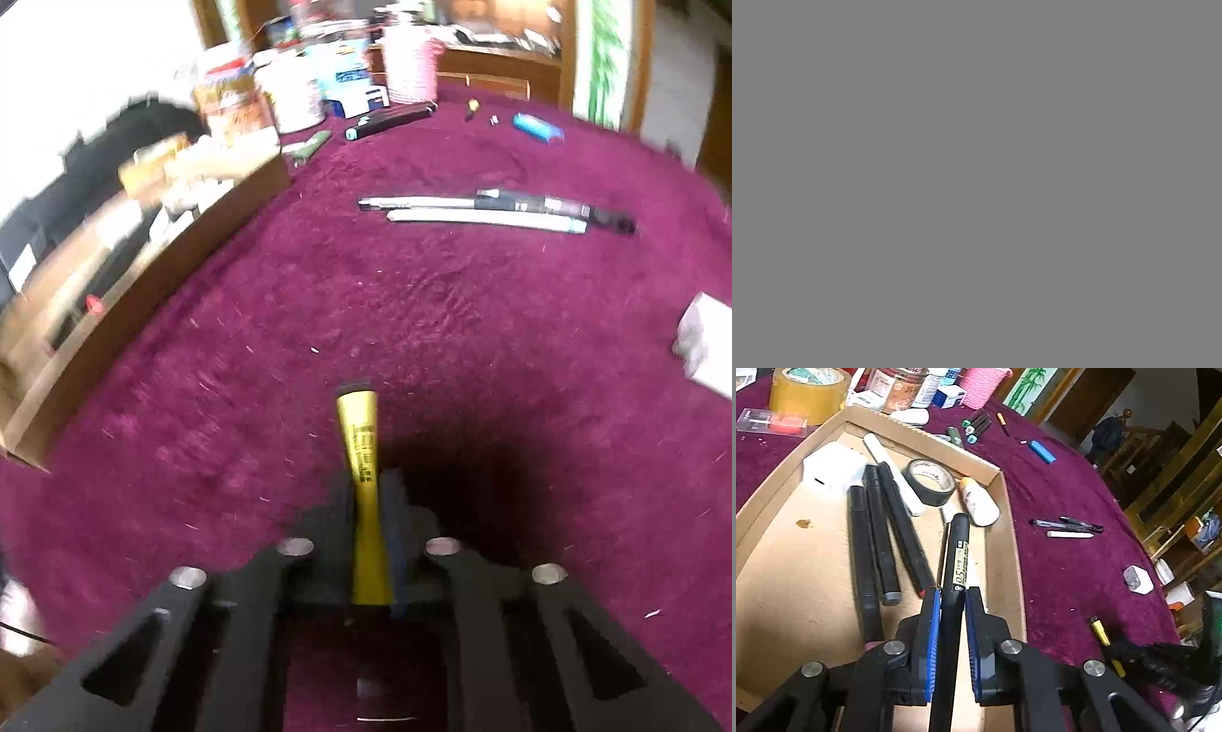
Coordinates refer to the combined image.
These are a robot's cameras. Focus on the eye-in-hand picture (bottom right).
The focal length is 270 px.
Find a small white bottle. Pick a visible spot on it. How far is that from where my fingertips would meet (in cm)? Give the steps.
Where the fingertips would meet: at (952, 593), depth ≈ 13.1 cm
Small white bottle: at (979, 501), depth ≈ 28.4 cm
Ahead = object depth − fingertip depth = 28.4 − 13.1 = 15.3 cm
Right of the fingertips ≈ 2.8 cm
Down from the fingertips ≈ -5.8 cm
Straight-line distance = √(ahead² + right² + down²) = √(15.3² + 2.8² + (-5.8)²) = 16.6 cm
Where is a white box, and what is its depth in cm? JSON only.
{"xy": [834, 468], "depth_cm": 21.7}
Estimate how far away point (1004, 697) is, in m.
0.061
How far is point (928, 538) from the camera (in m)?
0.246
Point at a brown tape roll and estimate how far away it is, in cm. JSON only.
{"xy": [808, 392], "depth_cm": 24.9}
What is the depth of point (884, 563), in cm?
18.9
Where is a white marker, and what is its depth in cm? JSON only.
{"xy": [893, 475], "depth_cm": 26.6}
